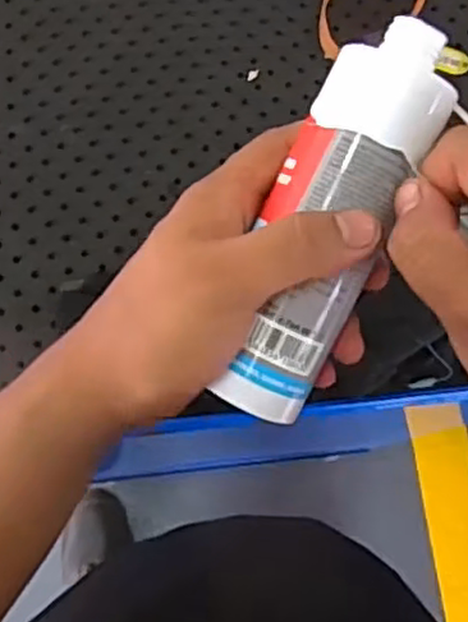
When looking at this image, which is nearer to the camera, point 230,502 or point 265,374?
point 265,374

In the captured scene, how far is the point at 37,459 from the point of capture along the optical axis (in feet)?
0.959

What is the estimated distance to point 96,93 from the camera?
534mm

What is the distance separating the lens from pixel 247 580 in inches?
18.48

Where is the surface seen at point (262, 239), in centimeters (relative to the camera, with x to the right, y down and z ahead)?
(1.0, -2.5, 27.2)

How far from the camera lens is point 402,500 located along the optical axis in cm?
146.6

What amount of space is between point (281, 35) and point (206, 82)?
7.1cm

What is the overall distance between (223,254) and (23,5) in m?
0.372

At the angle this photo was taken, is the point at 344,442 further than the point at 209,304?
Yes

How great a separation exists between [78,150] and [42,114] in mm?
38

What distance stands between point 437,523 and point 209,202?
4.199 ft

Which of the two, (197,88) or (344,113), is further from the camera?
(197,88)

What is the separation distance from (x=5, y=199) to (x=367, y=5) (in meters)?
0.305

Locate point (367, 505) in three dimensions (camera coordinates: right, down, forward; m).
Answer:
(0.232, 0.335, 1.469)

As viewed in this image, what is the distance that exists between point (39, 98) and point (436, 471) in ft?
3.737

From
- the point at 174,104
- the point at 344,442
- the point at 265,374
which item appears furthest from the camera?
the point at 344,442

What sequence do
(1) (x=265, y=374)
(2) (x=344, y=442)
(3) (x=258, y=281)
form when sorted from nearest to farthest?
(3) (x=258, y=281) → (1) (x=265, y=374) → (2) (x=344, y=442)

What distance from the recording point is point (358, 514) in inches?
57.93

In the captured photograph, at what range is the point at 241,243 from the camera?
0.274m

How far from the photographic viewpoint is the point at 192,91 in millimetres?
538

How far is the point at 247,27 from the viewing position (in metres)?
0.557

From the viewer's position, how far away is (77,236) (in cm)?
50.7

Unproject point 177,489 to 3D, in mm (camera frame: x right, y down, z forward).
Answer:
(-102, 304, 1407)
